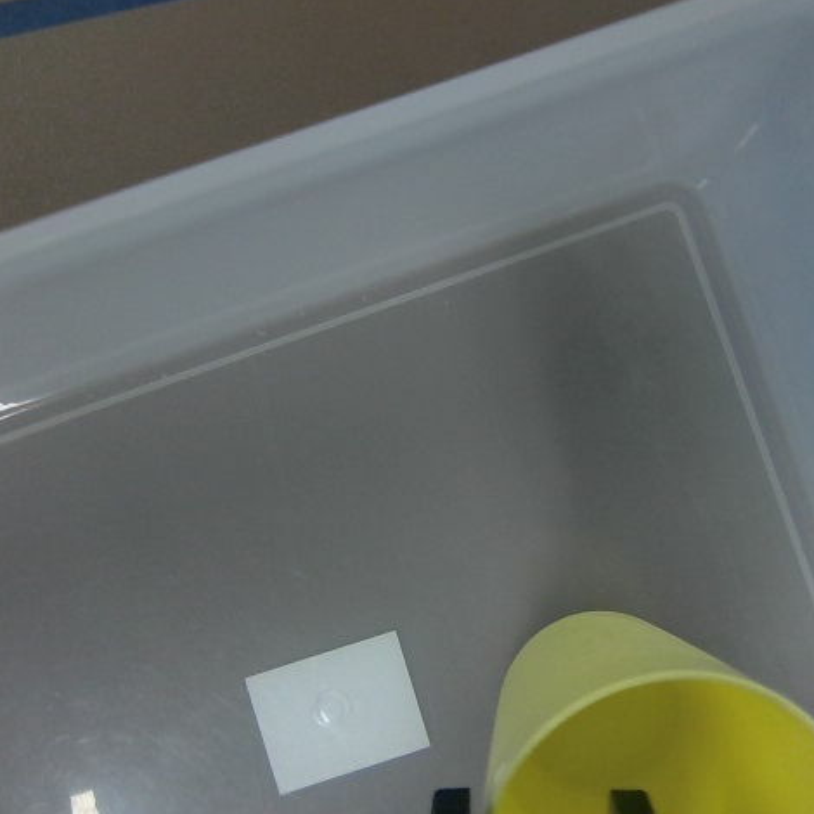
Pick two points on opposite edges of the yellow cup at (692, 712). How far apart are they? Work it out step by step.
Real size ~ 7.0 cm
Edges: (497, 712), (804, 712)
Size in the image = 804 - 497 = 307 px
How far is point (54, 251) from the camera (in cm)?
13.2
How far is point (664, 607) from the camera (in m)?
0.237
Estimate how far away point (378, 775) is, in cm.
23.2
